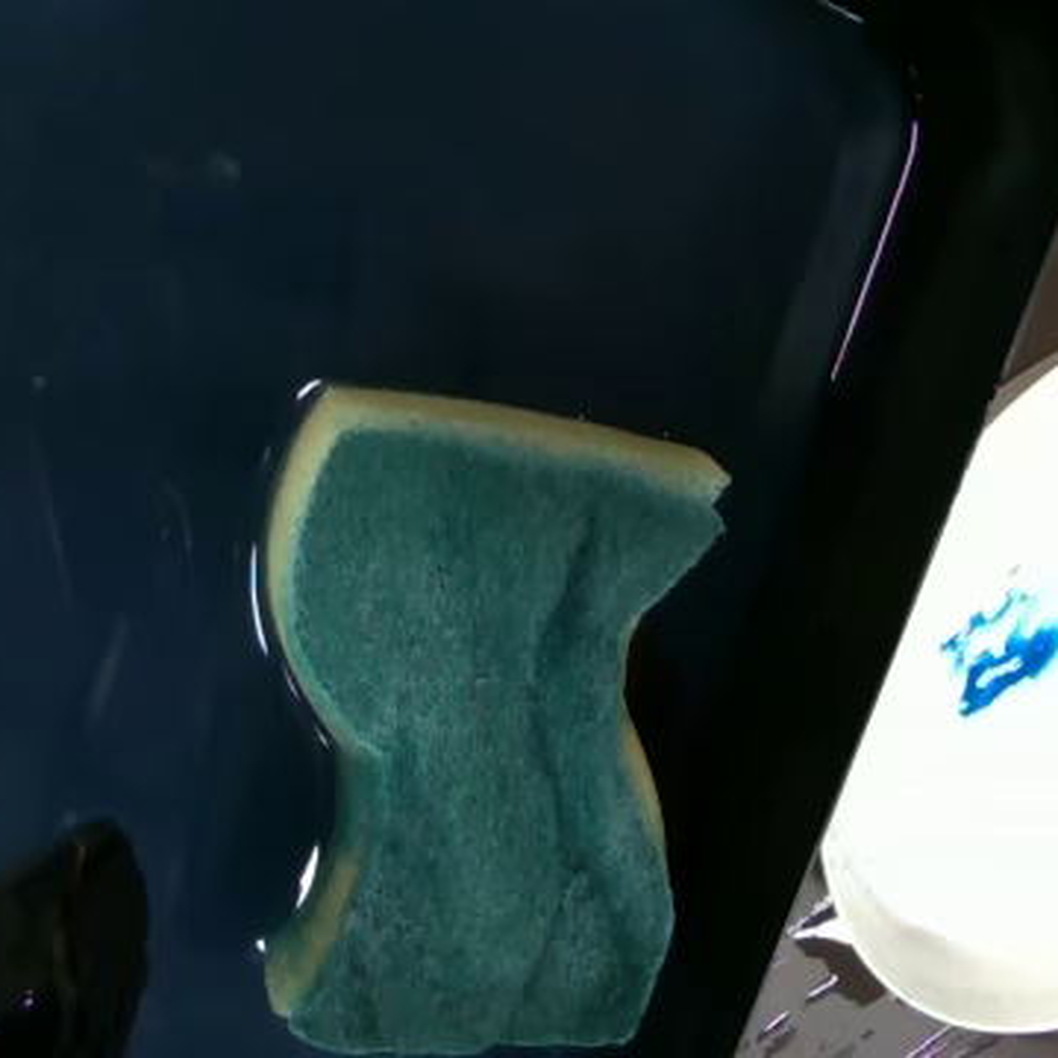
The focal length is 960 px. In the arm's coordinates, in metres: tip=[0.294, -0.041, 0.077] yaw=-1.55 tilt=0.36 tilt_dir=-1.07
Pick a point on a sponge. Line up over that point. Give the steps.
Sponge: pixel (471, 706)
Going straight down, the gripper lands at: (491, 644)
Gap right in the picture ≈ -0.003 m
Gap up in the picture ≈ -0.011 m
Picture right, in the arm's axes = (cos(yaw), sin(yaw)) = (cos(-1.55), sin(-1.55)) = (0.021, -1.000)
Picture up, in the arm's axes = (-sin(yaw), cos(yaw)) = (1.000, 0.021)
Move = gap right × picture right + gap up × picture up = -0.003 × (0.021, -1.000) + (-0.011) × (1.000, 0.021) = (-0.011, 0.003) m
Goal = tip + move = (0.294, -0.041) + (-0.011, 0.003) = (0.283, -0.038) m
Distance to move = √((-0.011)² + 0.003²) = 0.011 m
Lined up before the move (within 0.02 m)? 0.011 < 0.02, so yes
